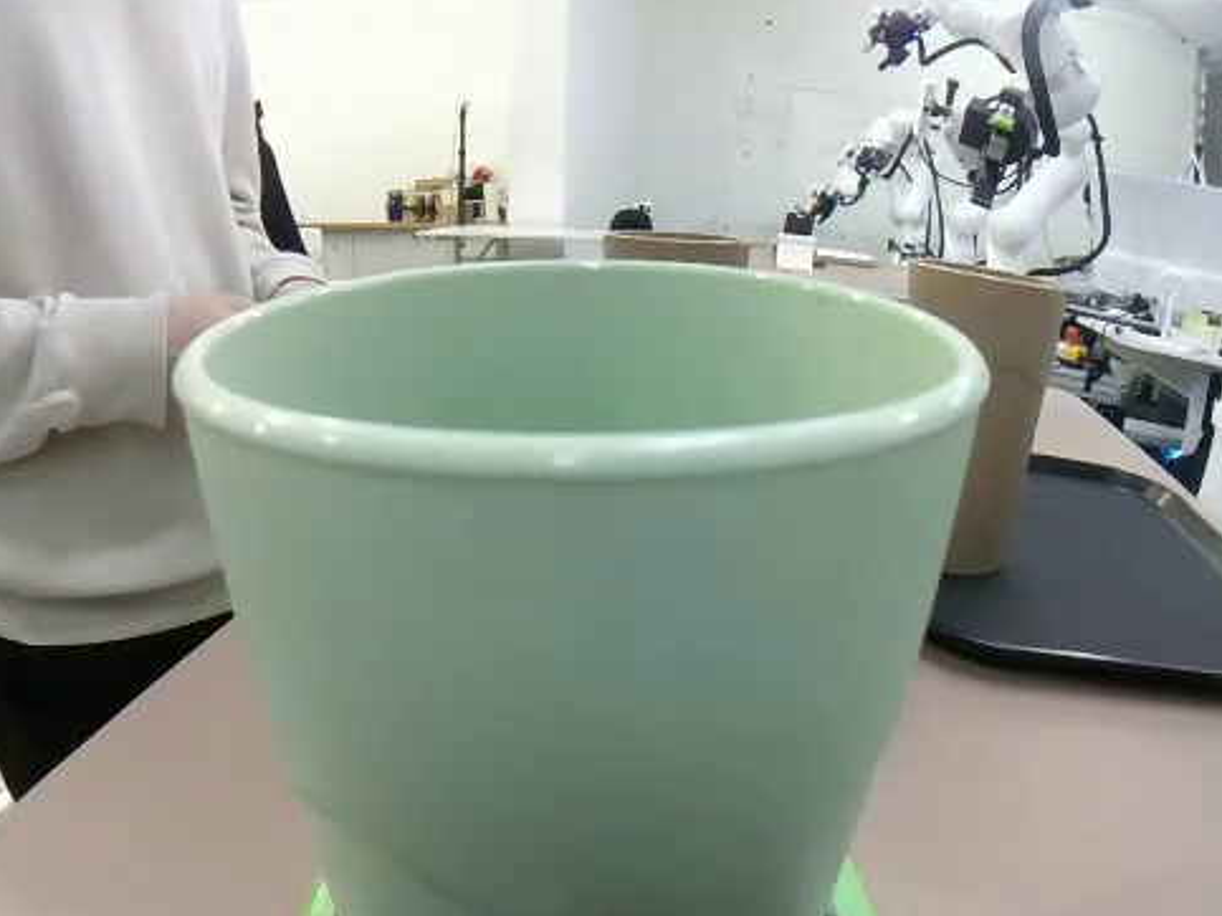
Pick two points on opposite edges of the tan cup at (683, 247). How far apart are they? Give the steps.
Actual size ≈ 8.0 cm
Endpoints: (605, 243), (749, 252)
Size in the image = √((749 - 605)² + (252 - 243)²) = 144 px
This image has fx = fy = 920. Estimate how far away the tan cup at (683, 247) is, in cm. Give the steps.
Depth = focal length × actual size / size in the image = 920 × 8.0 / 144 = 51.1 cm
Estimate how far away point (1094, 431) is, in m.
0.785
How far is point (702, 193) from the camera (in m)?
5.154
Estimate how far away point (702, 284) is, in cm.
10.4
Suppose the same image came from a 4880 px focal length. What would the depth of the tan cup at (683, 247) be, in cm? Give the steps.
Depth = focal length × actual size / size in the image = 4880 × 8.0 / 144 = 271.1 cm
